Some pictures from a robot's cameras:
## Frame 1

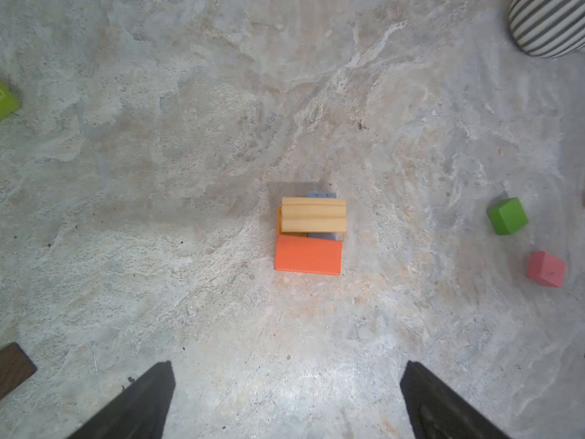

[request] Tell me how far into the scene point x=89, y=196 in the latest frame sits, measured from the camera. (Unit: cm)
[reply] 22.2
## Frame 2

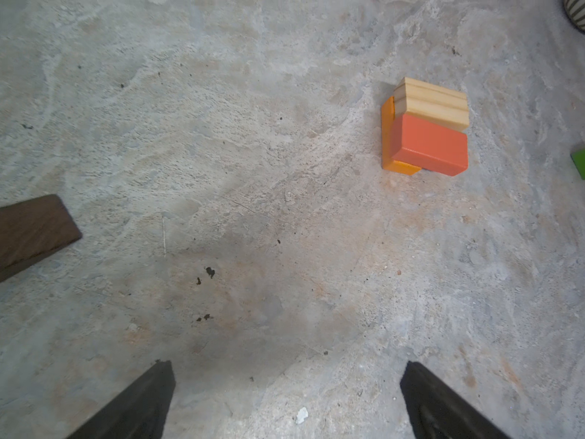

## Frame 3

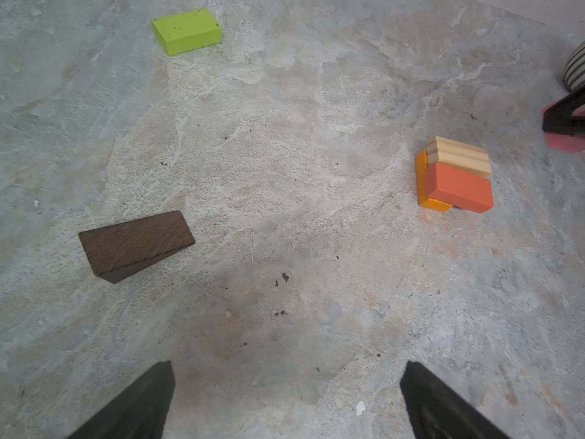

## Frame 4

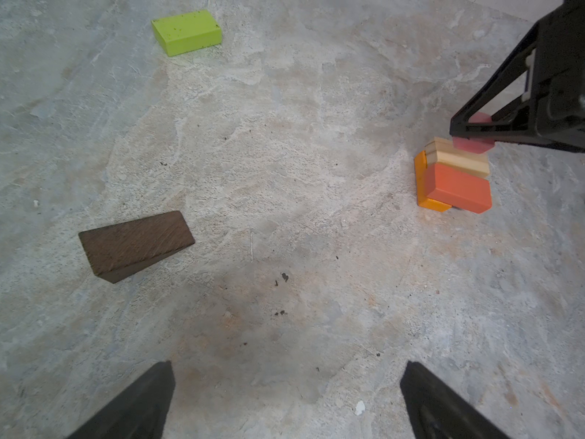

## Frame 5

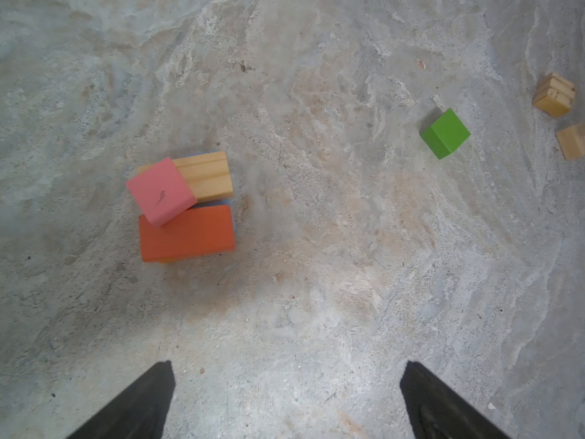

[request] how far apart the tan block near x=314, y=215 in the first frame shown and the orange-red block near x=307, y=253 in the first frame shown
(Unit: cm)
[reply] 3.3
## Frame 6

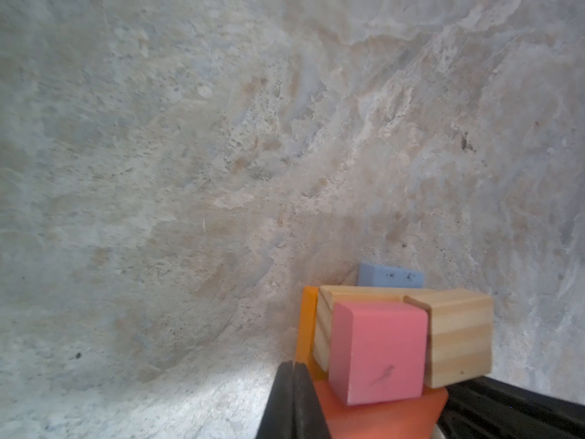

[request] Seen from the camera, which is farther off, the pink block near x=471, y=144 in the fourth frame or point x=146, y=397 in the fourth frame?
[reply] pink block near x=471, y=144 in the fourth frame
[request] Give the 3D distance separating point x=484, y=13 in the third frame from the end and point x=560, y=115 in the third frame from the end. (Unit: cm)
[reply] 47.0
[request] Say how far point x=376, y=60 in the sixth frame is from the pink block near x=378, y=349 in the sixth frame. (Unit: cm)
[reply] 13.3
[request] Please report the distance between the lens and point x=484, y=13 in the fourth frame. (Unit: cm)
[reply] 45.3
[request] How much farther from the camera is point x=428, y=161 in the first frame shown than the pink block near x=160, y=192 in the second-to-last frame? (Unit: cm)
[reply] 13.2
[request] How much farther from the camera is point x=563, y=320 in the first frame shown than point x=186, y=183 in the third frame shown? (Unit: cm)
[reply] 8.6
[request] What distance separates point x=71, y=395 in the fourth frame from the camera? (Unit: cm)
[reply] 14.0
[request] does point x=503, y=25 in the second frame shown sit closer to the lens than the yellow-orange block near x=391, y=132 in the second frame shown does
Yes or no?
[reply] No.
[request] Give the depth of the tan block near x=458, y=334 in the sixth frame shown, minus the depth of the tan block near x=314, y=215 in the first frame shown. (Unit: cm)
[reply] -13.2
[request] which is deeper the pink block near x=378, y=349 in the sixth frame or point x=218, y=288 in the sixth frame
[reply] point x=218, y=288 in the sixth frame
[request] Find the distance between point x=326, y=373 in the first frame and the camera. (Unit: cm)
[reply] 23.9
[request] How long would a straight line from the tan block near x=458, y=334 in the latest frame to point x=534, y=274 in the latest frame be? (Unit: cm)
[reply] 13.5
